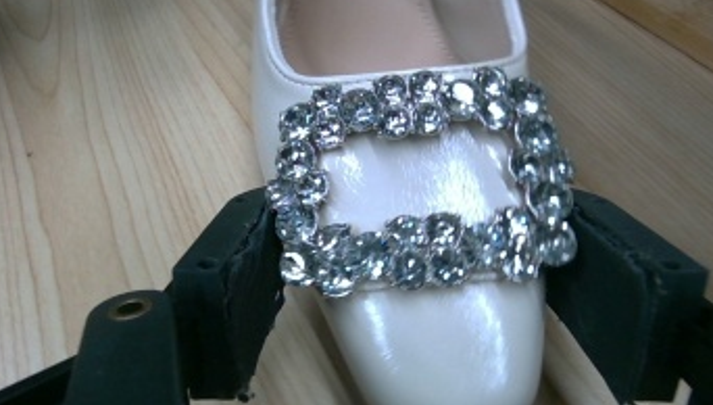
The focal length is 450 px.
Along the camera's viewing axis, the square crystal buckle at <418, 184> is 8.2 cm out.
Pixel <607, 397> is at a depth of 9.8 cm.
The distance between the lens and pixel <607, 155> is 13.5 cm.
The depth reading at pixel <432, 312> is 7.6 cm.
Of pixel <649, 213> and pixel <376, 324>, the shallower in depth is pixel <376, 324>.
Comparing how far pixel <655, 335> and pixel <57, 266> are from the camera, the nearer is pixel <655, 335>.
